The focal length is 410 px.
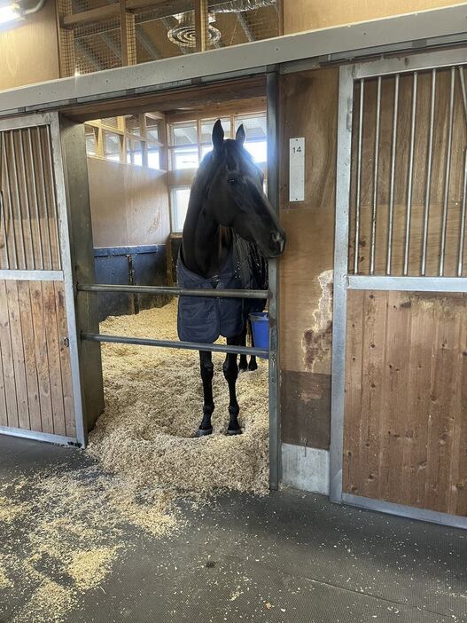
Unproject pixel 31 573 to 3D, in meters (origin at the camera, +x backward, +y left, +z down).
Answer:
(-1.46, 0.71, 0.93)

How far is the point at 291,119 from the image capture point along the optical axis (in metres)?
1.69

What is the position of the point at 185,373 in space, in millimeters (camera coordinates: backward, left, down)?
(-3420, 396, 510)

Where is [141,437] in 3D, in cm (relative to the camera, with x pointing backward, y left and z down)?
(-235, 52, 72)

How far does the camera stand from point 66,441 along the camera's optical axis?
7.91 ft

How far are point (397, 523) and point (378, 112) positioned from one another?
1625mm

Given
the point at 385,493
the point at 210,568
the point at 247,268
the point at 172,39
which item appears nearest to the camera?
the point at 210,568

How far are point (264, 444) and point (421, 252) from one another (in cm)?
126

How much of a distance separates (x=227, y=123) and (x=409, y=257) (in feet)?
18.6

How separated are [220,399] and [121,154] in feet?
14.3

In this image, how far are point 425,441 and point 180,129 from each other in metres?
6.54

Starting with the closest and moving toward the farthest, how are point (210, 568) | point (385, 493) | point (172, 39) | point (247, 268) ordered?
point (210, 568), point (385, 493), point (247, 268), point (172, 39)

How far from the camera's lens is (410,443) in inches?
66.1

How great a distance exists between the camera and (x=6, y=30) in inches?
86.4

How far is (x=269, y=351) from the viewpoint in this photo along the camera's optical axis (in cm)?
187

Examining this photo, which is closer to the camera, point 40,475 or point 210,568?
point 210,568

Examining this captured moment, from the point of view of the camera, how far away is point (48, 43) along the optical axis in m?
2.09

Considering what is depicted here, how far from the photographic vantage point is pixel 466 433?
1.59 m

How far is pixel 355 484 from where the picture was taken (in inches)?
70.6

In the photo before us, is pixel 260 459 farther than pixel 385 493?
Yes

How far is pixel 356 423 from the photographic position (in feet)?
5.78

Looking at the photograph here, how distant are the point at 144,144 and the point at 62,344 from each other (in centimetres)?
490

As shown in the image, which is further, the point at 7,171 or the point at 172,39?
the point at 172,39
